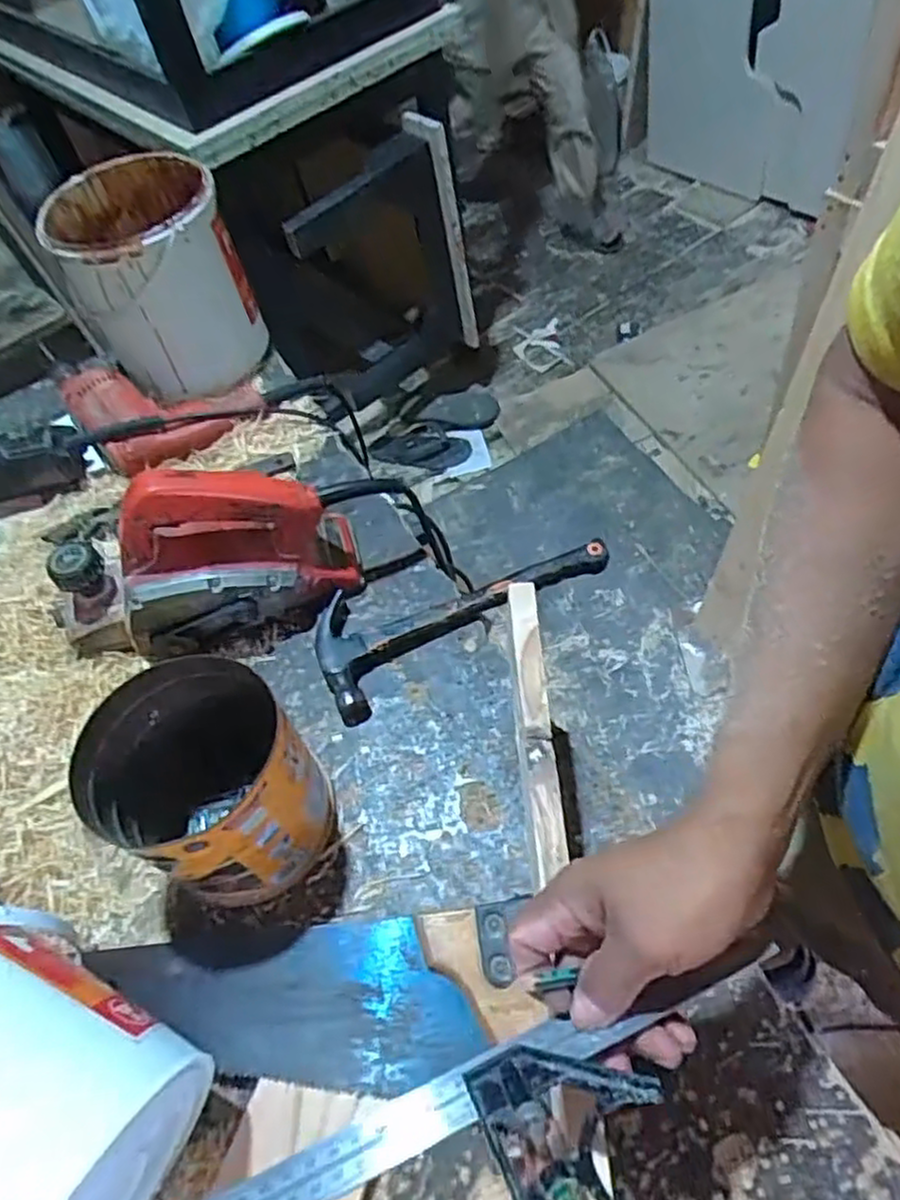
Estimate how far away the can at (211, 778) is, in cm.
51.9
